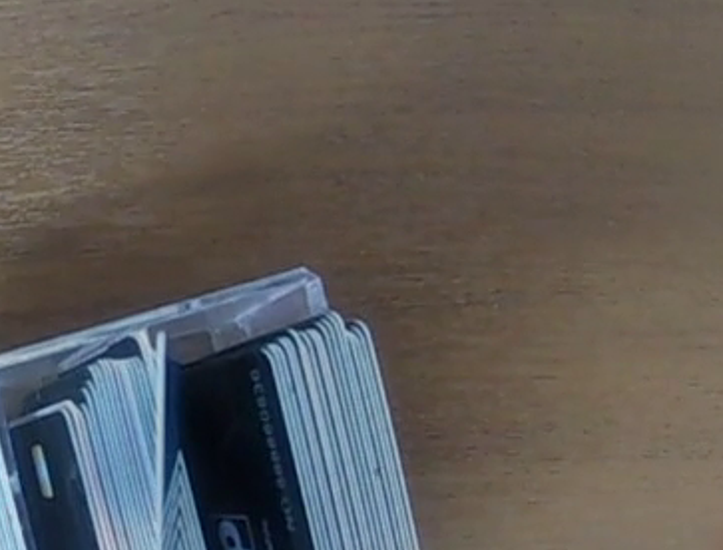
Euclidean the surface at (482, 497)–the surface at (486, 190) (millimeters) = 80
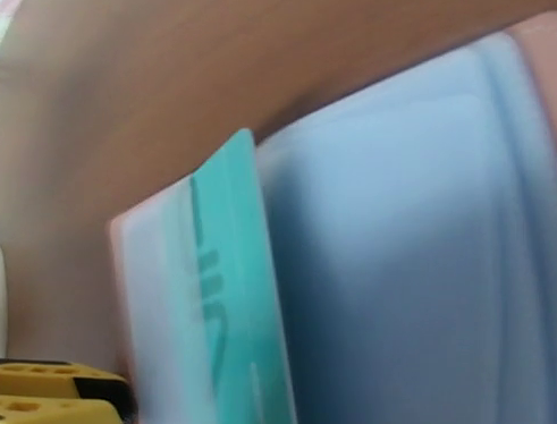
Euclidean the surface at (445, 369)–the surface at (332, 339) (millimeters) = 27
